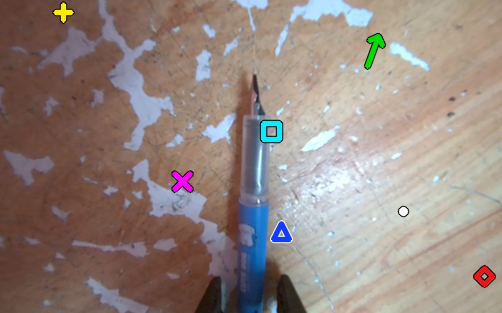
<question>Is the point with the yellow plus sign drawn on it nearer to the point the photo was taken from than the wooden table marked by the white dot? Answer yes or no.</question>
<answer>yes</answer>
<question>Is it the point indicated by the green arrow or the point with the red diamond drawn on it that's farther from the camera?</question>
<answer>Looks like the point with the red diamond drawn on it.</answer>
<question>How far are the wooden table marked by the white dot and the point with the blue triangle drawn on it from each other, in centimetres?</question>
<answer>Looks like 5.6 cm.</answer>
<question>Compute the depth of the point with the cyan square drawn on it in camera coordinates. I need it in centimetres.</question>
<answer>About 8.9 cm from the camera.</answer>
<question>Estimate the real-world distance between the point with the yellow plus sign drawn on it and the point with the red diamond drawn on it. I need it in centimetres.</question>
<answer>Somewhere around 21.0 cm.</answer>
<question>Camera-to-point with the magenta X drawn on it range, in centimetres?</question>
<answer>I'd estimate 8.8 cm.</answer>
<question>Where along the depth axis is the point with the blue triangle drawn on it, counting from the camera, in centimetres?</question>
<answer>Looks like 9.5 cm.</answer>
